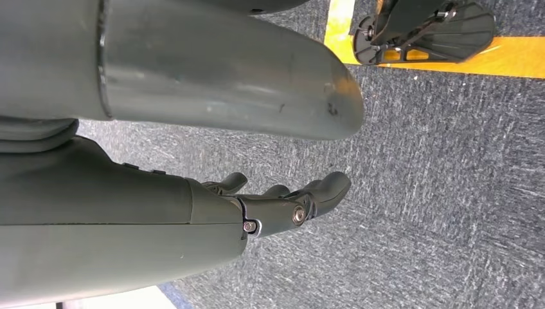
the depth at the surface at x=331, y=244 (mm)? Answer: 743 millimeters
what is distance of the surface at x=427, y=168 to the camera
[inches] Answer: 22.3 inches
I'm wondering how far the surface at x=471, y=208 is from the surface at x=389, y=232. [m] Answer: 0.174 meters
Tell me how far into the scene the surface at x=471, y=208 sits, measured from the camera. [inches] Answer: 20.6 inches
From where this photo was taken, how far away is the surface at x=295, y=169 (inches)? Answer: 31.0 inches
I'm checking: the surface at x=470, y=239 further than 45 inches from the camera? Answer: no
